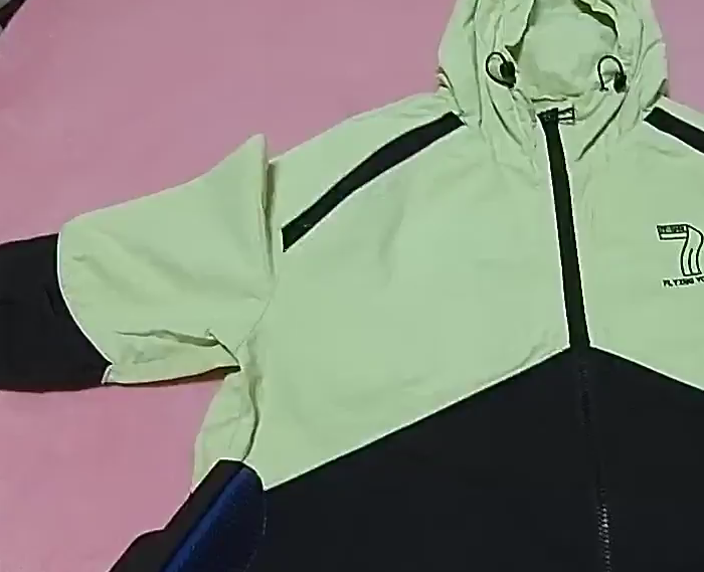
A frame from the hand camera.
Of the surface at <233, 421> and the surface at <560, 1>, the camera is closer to the surface at <233, 421>.
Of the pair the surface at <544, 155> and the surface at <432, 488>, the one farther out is the surface at <544, 155>.
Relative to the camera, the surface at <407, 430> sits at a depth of 41.6cm.
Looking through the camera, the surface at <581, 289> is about 44.9cm away.
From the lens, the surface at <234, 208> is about 54.1cm away.
